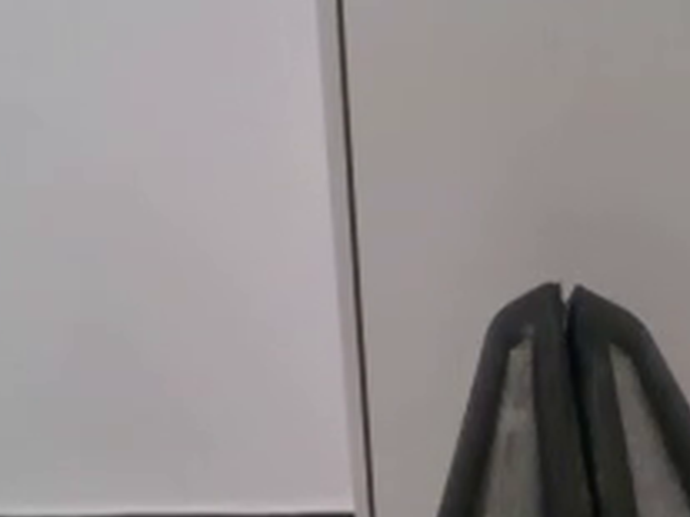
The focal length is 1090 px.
Is distance camera to the point at (141, 505) smaller than 70cm? Answer yes or no.

no

Is distance camera to the point at (405, 405) smaller than 100cm? Answer yes or no.

yes

Is distance camera to the point at (438, 215) smaller than 88cm? Answer yes or no.

yes

Is distance camera to the point at (21, 495) smaller than 200cm? Answer yes or no.

yes

Is distance camera to the point at (65, 278) smaller than 64cm? Answer yes or no.

no

Is distance camera to the point at (231, 401) smaller than 60cm? Answer yes or no.

no

How far are the point at (65, 278) and the point at (261, 25) from each other, in centimetres? Leave out the unit.

26.8

What's the camera depth reading for the point at (261, 25), in centimetres? Leave out the unit.

77.2

